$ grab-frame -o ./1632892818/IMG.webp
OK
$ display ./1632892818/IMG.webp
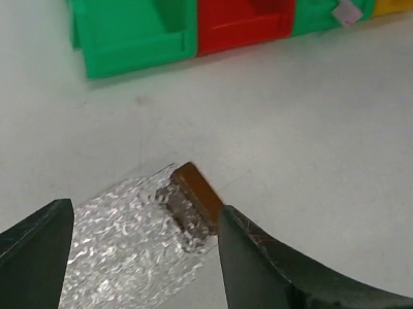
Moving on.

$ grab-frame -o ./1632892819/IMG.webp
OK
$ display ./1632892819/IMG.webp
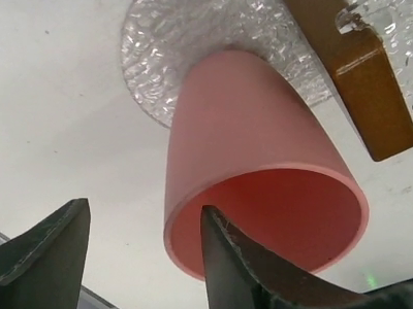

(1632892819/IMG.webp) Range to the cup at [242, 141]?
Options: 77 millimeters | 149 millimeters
149 millimeters
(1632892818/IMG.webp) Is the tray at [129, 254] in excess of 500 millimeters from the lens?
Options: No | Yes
No
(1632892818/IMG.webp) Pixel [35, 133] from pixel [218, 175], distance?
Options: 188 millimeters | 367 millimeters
188 millimeters
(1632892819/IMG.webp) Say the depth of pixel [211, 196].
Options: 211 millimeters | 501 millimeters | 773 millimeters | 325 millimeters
211 millimeters
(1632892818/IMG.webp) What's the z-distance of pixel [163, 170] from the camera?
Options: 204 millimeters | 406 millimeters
406 millimeters
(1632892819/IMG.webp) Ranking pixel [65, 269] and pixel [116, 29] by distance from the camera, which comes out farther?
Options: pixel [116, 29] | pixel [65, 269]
pixel [116, 29]
